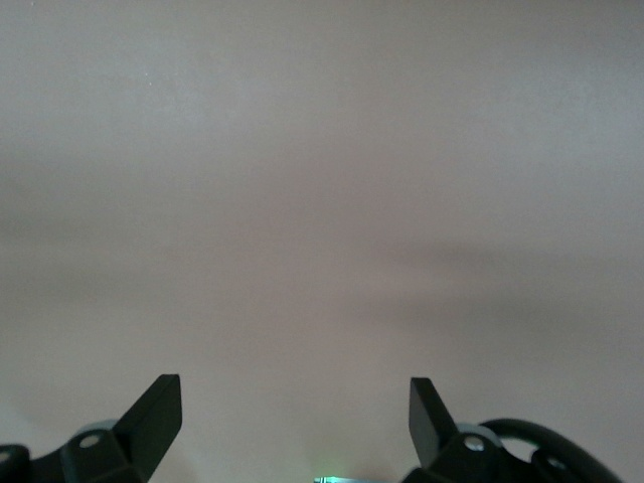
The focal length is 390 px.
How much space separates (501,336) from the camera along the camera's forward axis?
0.596 m

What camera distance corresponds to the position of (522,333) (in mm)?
594

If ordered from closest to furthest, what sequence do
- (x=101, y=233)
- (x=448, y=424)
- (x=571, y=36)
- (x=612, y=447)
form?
(x=448, y=424) < (x=571, y=36) < (x=101, y=233) < (x=612, y=447)

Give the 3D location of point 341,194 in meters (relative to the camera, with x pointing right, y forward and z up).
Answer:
(0.024, 0.557, 0.069)

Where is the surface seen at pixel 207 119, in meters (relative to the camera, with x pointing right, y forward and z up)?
(-0.163, 0.541, 0.173)

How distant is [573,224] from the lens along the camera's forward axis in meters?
0.557

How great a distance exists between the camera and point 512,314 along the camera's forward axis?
0.588 meters

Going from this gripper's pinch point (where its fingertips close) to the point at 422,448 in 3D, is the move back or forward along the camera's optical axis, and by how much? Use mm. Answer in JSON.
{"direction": "back", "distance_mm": 37}

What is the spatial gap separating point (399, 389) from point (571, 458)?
55.7 cm

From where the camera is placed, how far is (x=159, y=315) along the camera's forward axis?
23.91 inches

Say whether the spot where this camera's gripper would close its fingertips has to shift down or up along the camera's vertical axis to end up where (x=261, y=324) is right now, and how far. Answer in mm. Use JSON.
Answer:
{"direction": "down", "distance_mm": 67}

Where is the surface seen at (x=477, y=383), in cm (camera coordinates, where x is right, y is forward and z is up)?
(24.2, 61.4, -22.3)

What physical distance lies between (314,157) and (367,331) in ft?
0.901

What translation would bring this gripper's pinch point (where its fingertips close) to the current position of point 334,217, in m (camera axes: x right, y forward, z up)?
(0.025, 0.401, 0.096)

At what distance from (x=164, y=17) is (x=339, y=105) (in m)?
0.260

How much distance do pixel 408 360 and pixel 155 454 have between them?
532 millimetres

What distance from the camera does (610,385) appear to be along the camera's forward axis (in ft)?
1.991

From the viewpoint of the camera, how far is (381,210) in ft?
1.839

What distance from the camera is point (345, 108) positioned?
0.532m

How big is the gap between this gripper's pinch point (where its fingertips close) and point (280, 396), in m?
0.509

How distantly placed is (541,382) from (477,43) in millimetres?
514

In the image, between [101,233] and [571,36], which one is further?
[101,233]

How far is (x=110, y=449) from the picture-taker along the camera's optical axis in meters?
0.101

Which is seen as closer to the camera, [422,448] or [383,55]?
[422,448]

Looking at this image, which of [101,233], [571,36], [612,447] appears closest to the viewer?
[571,36]

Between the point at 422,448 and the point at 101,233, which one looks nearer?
the point at 422,448

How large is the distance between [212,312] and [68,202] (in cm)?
26.7
